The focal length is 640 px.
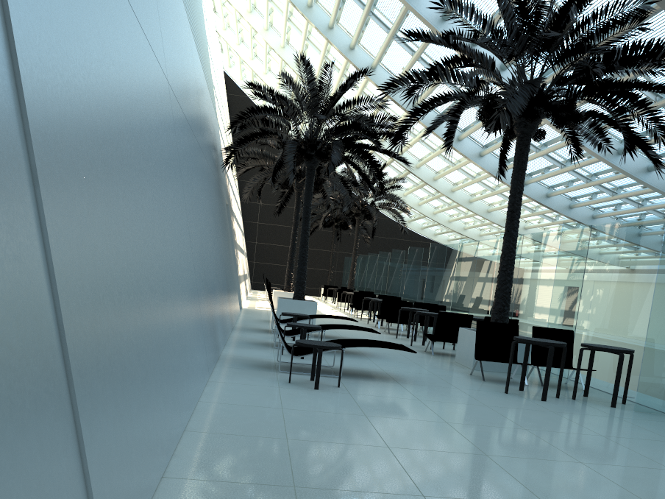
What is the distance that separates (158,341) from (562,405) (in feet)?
19.0

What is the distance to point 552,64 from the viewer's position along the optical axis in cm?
1088

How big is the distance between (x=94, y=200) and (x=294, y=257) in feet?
64.1

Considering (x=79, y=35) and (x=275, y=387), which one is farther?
(x=275, y=387)

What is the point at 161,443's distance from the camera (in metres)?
3.81

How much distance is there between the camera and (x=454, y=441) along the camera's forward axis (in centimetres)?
544

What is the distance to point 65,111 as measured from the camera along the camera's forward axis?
2872 millimetres

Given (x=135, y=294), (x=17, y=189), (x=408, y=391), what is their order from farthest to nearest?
(x=408, y=391) > (x=135, y=294) > (x=17, y=189)

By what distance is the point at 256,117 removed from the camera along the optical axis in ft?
54.4

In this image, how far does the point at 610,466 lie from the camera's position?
16.9 ft

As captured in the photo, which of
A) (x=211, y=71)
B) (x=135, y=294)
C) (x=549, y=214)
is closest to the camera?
(x=135, y=294)

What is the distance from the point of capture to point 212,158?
48.3ft

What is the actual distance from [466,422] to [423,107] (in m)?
7.36

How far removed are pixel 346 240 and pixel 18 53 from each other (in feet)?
130

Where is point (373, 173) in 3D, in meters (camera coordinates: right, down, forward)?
(1.04, -1.89, 16.93)

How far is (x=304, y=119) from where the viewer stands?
672 inches

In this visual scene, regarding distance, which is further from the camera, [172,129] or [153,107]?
[172,129]

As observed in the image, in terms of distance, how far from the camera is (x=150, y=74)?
5.92 metres

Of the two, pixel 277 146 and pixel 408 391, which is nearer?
pixel 408 391

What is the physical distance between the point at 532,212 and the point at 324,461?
2424cm

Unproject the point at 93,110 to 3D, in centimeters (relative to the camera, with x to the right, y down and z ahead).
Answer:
(-122, -70, 342)

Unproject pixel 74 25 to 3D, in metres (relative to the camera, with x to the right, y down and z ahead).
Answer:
(-1.25, -1.06, 3.30)

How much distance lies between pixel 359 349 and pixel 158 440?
27.9 feet
